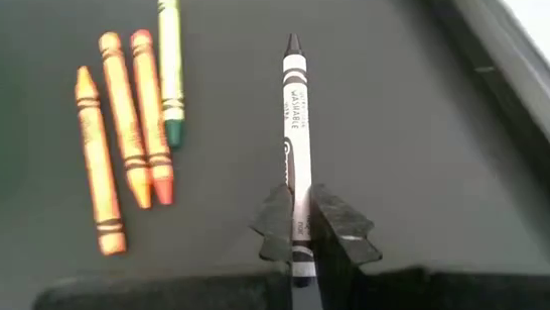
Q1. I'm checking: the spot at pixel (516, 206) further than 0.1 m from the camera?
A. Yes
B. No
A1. A

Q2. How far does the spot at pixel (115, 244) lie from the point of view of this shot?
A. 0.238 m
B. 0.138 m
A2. B

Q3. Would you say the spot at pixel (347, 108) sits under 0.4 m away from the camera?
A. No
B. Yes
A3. B

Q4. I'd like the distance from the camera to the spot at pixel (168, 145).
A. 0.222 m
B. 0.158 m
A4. B

